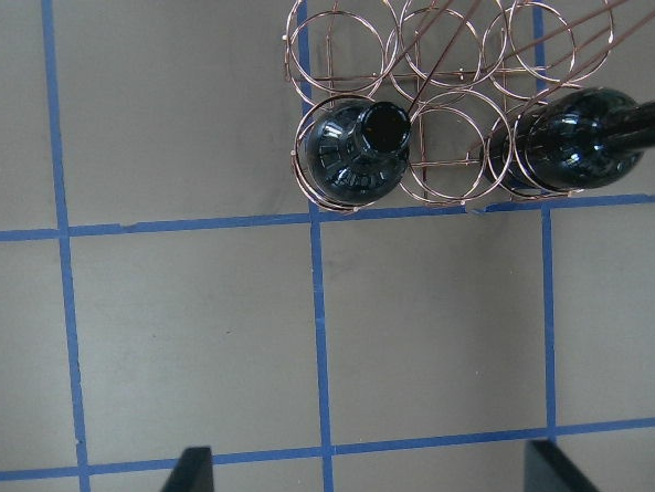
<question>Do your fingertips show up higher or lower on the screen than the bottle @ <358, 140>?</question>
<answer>lower</answer>
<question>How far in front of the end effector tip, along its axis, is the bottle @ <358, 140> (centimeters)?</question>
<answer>11.2</answer>
